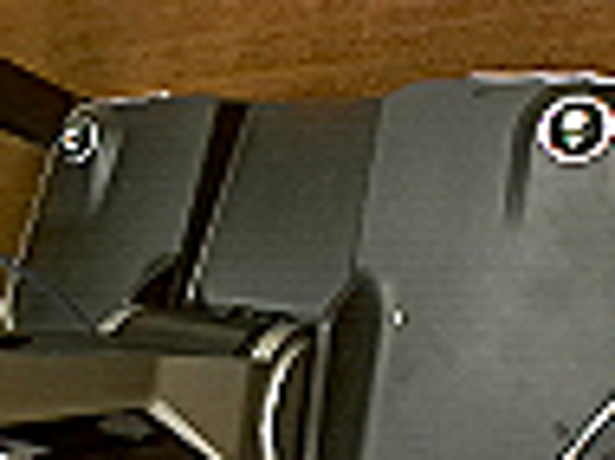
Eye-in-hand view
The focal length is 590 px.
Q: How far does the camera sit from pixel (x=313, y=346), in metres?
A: Around 0.444 metres
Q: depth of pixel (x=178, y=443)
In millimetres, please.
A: Around 376 millimetres
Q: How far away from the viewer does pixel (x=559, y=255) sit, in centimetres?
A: Around 42.7 centimetres
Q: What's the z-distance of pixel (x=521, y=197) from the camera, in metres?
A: Around 0.451 metres
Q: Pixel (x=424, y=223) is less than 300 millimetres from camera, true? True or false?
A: False
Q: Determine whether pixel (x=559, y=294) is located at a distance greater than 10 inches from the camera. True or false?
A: True
